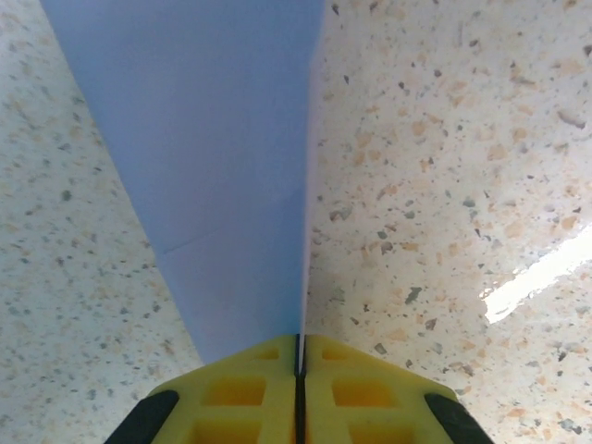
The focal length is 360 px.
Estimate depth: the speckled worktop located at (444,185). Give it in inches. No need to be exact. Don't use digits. Three inches
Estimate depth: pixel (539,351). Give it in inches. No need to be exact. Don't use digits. Four inches
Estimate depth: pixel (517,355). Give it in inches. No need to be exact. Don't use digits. Four inches
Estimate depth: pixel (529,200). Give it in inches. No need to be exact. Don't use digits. Three inches
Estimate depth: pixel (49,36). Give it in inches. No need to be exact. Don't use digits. Four inches
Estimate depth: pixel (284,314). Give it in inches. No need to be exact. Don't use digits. Four inches
